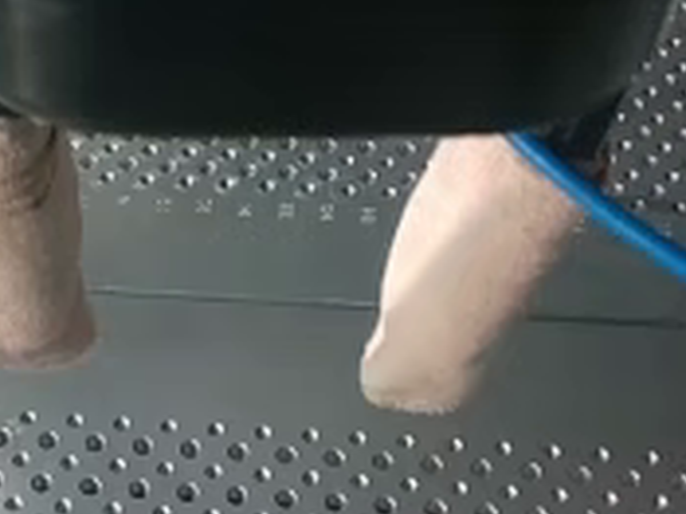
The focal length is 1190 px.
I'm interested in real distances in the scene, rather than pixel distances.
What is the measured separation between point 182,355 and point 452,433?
120 mm

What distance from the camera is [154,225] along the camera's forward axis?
56.4 cm

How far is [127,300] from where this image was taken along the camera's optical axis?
53.5 cm

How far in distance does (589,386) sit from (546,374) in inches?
0.72

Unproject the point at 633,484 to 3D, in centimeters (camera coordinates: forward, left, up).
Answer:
(50.8, -11.6, -9.2)

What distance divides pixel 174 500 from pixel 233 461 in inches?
1.19

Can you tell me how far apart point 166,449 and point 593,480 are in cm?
17.5

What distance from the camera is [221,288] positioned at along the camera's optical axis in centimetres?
54.5

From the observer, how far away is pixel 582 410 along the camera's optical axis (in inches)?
20.76

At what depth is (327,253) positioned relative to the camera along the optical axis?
1.855 feet

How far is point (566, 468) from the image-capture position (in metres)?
0.509

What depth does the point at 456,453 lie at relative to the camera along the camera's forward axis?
0.507 metres

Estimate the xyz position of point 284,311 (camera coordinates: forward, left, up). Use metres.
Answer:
(0.542, 0.027, -0.025)

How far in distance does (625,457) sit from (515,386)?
0.052 meters

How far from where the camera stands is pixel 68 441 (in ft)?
1.594

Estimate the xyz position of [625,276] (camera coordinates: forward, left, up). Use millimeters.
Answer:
(576, -129, -9)

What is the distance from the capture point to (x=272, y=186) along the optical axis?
1.930 ft

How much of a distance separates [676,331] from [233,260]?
20.0 cm
